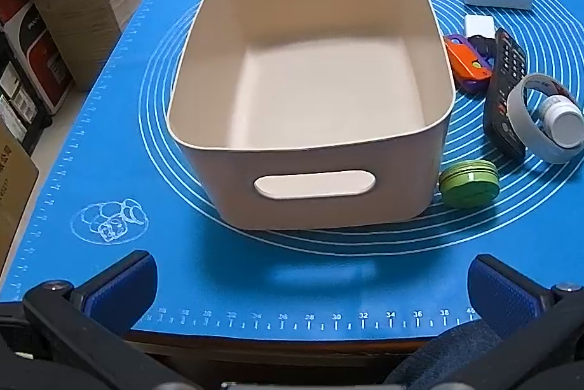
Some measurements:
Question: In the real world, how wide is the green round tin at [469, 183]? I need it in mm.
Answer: 46 millimetres

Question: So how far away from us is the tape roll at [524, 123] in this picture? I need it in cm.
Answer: 36.9 centimetres

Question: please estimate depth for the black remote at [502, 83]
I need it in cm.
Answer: 41.1 centimetres

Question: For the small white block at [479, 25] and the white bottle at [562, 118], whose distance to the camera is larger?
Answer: the small white block

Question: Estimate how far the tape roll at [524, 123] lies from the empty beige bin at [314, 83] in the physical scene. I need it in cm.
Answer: 22.0 centimetres

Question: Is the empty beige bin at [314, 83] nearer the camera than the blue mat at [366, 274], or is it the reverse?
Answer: the blue mat

